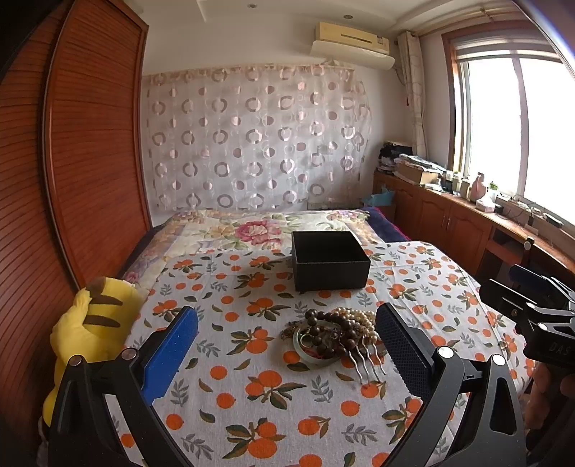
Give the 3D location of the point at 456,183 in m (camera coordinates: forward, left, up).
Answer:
(1.424, -1.443, 0.521)

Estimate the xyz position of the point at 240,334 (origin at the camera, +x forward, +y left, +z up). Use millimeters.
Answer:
(286, 65, -125)

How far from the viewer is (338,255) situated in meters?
0.47

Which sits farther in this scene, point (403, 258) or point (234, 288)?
point (403, 258)

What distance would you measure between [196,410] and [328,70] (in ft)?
8.14

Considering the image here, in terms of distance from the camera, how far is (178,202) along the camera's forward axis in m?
2.06

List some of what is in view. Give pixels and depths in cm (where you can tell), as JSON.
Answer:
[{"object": "orange-print bedspread", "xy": [252, 377], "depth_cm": 22.4}, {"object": "open black square box", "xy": [330, 259]}, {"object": "metal hair comb", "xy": [354, 322], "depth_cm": 27.1}]

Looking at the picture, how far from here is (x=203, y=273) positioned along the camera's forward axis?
41.6cm

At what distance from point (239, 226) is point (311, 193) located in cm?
115.4

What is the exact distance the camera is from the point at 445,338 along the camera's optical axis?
0.25 m

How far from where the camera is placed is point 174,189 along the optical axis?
199.4cm

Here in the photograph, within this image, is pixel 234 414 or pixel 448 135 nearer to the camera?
pixel 234 414

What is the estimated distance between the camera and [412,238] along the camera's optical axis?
1715mm

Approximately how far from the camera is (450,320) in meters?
0.28

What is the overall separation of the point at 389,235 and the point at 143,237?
146.1 centimetres

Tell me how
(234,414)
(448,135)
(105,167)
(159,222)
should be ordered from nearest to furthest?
(234,414), (105,167), (448,135), (159,222)

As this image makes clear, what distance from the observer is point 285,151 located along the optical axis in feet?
6.63

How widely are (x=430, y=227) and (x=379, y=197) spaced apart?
57.8 cm
